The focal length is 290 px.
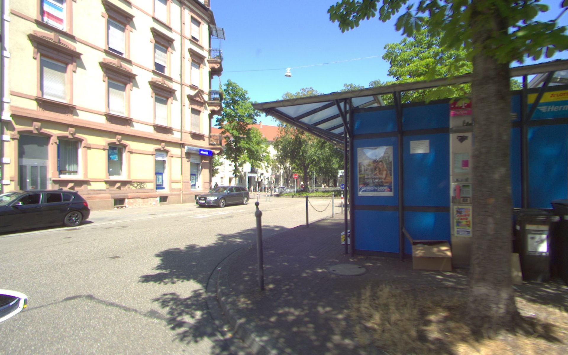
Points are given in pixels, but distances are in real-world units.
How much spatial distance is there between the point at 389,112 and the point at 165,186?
1984 centimetres

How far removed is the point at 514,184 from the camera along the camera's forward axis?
2.42 meters

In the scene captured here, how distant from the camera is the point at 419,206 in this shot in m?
5.02

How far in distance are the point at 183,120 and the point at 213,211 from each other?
934 centimetres

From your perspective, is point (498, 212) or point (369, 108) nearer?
point (498, 212)

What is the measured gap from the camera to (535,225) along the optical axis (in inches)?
152

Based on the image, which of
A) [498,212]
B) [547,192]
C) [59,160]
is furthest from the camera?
[59,160]

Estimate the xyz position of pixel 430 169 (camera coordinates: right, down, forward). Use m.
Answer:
(2.50, -0.21, 4.96)

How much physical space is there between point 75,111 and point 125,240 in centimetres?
1182

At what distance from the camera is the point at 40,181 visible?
14.4 m

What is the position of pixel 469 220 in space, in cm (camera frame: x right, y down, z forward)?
(285, 56, 447)

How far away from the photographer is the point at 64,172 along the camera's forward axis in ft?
51.6

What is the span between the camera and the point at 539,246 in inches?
153

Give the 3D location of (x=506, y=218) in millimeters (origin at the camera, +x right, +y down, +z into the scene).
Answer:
(1806, 275, 2356)

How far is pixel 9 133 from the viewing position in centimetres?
1311

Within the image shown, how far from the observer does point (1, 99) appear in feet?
42.1

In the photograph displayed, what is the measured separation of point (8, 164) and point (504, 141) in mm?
17842

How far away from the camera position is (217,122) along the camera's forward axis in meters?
30.2

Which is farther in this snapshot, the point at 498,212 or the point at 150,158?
the point at 150,158

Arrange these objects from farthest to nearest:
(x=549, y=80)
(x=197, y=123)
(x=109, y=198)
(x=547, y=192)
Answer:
(x=197, y=123) > (x=109, y=198) > (x=547, y=192) > (x=549, y=80)

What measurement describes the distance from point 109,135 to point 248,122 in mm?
12566

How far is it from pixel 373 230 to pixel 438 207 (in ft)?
3.74

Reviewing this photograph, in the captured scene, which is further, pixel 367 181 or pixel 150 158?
pixel 150 158
